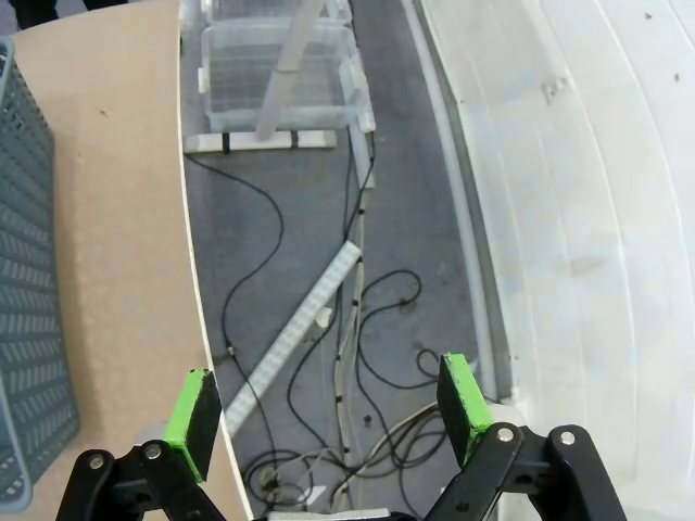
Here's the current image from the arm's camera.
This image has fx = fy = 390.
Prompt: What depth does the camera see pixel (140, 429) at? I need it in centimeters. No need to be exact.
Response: Roughly 27 cm from the viewpoint.

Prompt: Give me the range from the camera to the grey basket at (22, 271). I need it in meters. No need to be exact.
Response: 0.20 m or so.

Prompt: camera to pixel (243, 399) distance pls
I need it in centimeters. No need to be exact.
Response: Depth: 112 cm.

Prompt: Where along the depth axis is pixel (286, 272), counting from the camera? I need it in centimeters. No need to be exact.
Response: Close to 121 cm.

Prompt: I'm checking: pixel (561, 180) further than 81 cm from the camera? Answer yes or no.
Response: Yes

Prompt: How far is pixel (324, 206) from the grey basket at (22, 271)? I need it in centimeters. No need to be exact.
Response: approx 112 cm

